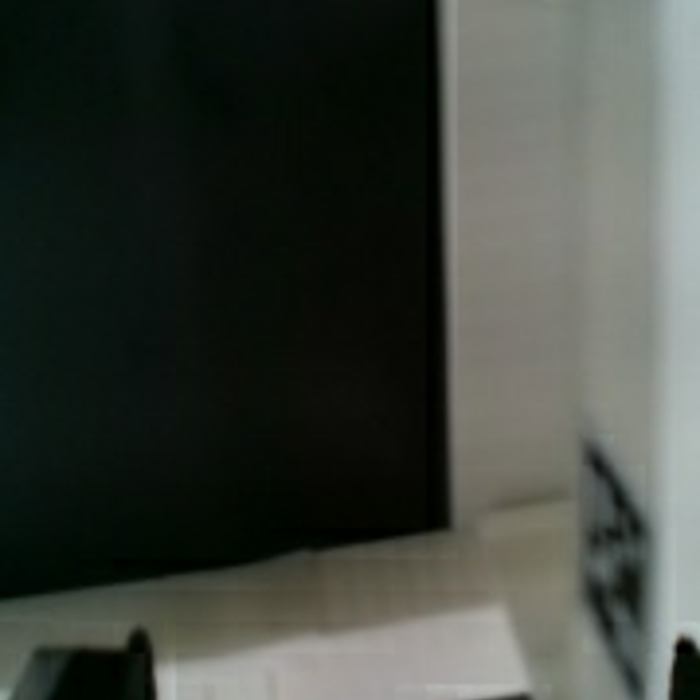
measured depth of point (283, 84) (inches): 7.8
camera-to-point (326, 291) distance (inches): 8.3
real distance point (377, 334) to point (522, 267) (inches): 2.1
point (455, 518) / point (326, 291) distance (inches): 2.8
